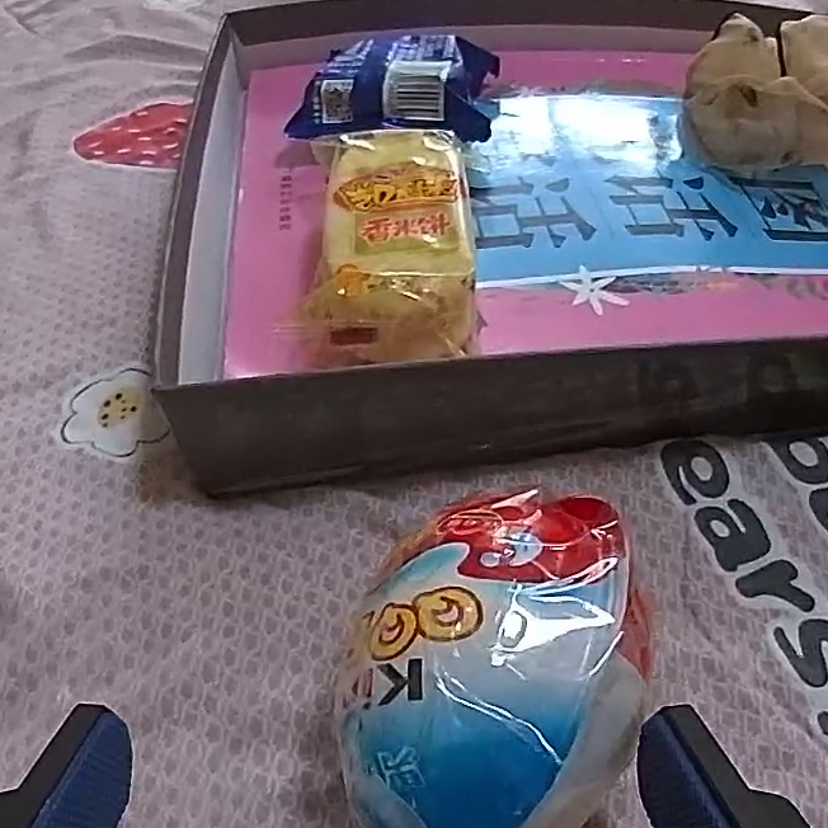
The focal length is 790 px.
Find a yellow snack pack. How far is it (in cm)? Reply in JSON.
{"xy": [393, 291], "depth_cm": 17.9}
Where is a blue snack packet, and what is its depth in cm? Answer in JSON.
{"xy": [420, 79], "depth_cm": 24.2}
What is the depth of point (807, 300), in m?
0.209
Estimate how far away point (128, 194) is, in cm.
25.7
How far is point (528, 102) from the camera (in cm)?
27.6
